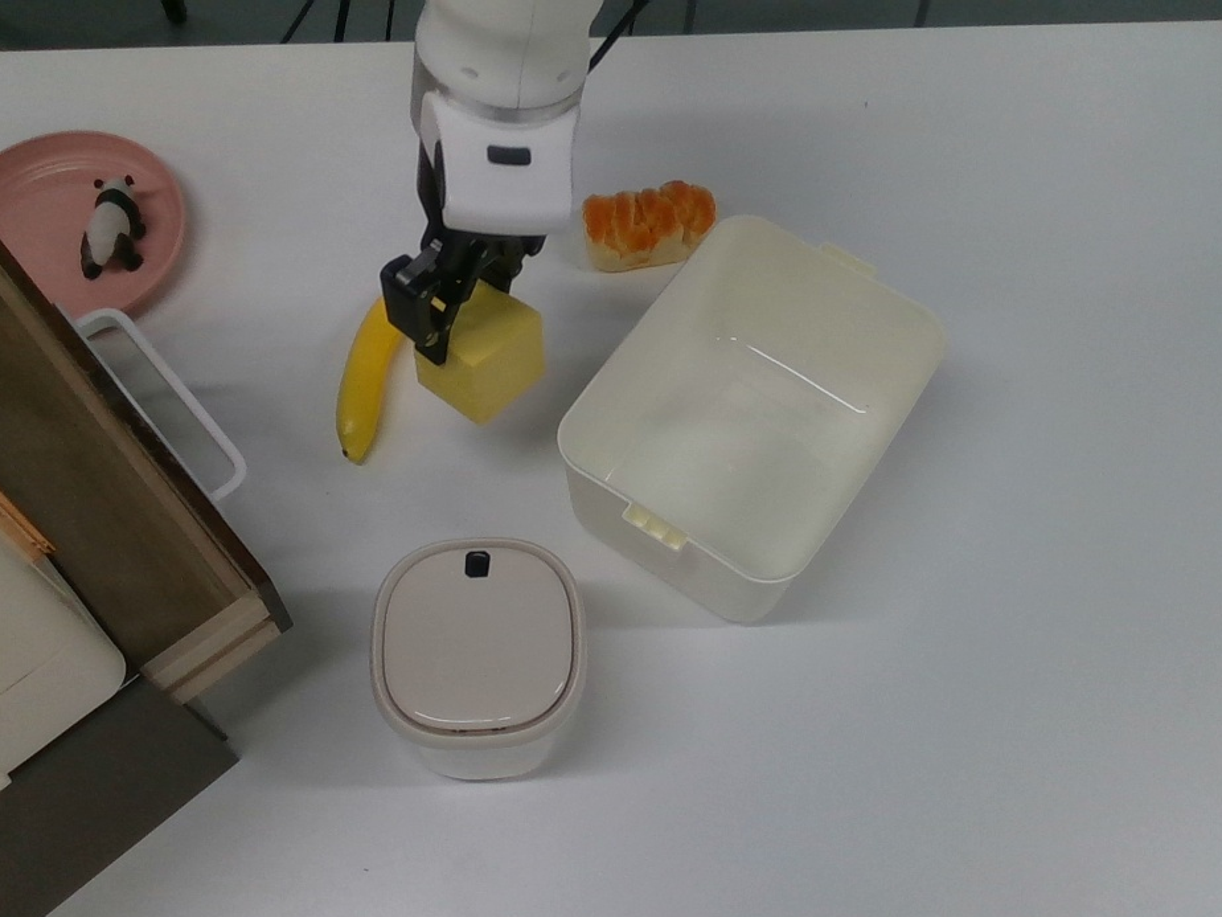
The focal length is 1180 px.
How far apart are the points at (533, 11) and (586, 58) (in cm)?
6.2
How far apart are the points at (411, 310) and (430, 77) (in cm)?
14.4
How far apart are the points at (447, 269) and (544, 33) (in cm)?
17.5
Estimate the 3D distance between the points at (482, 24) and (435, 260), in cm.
16.6
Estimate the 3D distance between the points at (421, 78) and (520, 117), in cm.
5.5
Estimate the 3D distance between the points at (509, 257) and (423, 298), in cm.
7.7
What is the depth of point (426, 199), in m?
0.652
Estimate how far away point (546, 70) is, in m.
0.563
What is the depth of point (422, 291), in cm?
66.6
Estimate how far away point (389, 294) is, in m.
0.682
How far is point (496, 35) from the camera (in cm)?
53.9
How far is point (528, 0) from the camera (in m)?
0.522
